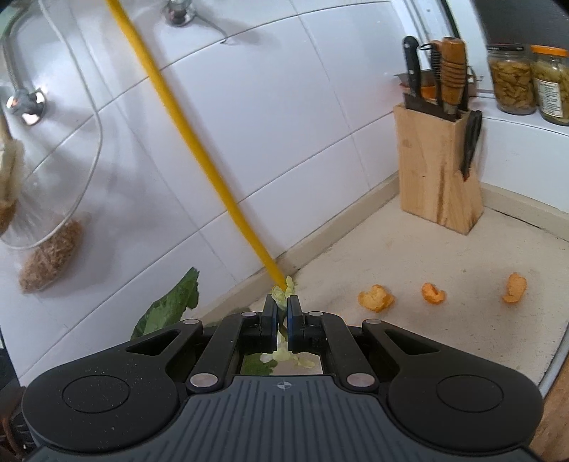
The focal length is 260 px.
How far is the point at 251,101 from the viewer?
14.20 inches

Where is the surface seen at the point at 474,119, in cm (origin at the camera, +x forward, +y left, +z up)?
(25.9, -25.4, 16.3)

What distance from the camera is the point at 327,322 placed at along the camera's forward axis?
0.091 metres

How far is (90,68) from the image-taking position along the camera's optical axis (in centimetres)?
23.6

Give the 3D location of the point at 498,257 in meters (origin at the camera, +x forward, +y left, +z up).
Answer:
(0.299, -0.318, -0.023)

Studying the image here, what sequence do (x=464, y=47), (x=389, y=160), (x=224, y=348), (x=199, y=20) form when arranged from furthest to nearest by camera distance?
(x=389, y=160), (x=199, y=20), (x=464, y=47), (x=224, y=348)

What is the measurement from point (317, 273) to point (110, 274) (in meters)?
0.355

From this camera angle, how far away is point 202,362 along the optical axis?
63 millimetres

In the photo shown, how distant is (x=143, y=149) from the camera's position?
32.3 cm

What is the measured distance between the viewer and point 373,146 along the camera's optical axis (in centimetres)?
48.2

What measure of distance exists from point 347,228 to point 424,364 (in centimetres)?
46.0

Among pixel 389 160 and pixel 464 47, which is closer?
pixel 464 47

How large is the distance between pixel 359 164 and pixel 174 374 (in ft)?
1.619

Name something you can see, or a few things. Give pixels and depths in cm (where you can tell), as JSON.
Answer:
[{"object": "yellow hose", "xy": [199, 153], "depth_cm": 34.8}, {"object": "wooden knife block", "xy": [439, 167], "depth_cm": 33.5}, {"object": "dark green leaf", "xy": [171, 307]}]

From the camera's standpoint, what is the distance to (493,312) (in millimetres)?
250

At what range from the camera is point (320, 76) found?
38.5 centimetres

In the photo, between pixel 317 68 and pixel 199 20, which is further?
pixel 317 68

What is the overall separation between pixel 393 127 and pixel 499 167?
238 mm
